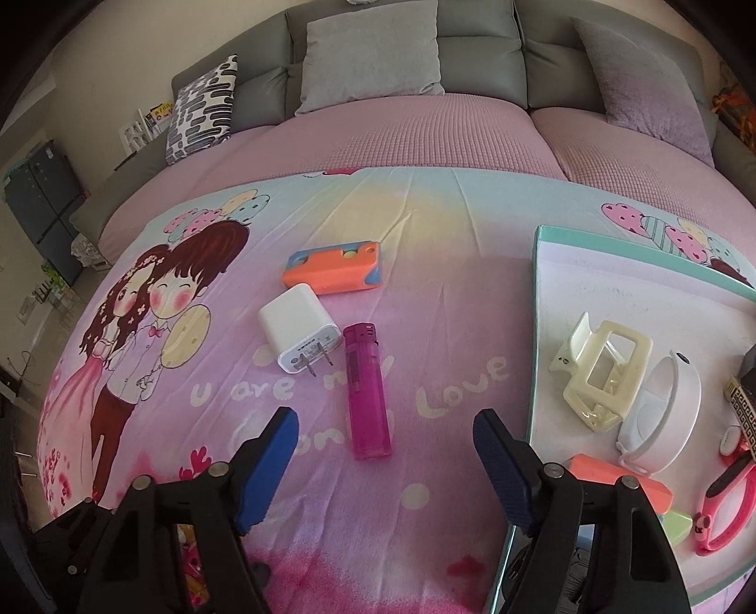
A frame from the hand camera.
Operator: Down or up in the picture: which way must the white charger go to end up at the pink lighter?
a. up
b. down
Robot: b
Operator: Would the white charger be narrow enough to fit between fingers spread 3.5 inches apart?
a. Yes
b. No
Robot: a
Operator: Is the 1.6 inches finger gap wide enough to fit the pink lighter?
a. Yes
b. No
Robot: a
